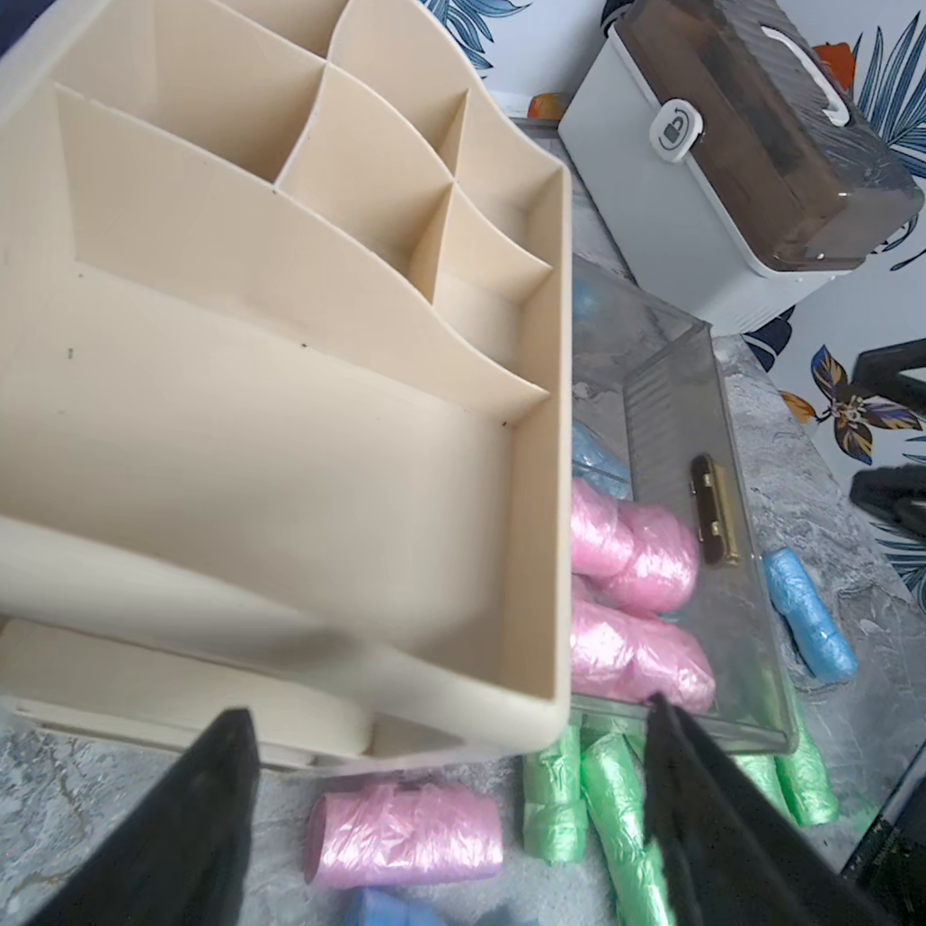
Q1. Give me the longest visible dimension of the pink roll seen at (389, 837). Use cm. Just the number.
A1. 10.7

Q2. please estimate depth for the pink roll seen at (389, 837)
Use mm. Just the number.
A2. 317

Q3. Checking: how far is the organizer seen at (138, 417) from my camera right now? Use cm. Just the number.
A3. 14.9

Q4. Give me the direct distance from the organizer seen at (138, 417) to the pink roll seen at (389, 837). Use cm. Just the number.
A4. 27.3

